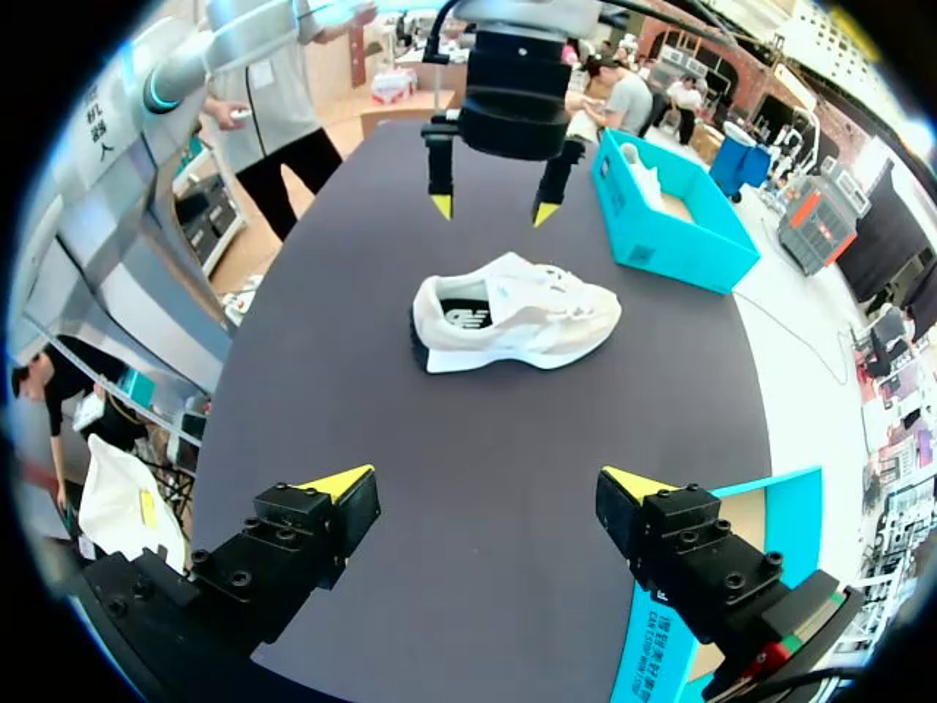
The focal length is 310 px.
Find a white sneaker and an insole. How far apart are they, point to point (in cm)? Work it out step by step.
White sneaker: at (521, 311), depth ≈ 31.7 cm
Insole: at (463, 314), depth ≈ 38.7 cm
Difference across the image ≈ 6.7 cm
Depth difference = 38.7 - 31.7 = 7.0 cm
Distance = sqrt(difference across the image^2 + depth difference^2) = sqrt(6.7^2 + 7.0^2) = 9.7 cm
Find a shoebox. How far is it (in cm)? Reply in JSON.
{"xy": [694, 242], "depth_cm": 43.0}
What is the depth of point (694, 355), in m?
0.453
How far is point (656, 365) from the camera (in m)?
0.435
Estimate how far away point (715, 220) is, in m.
0.543
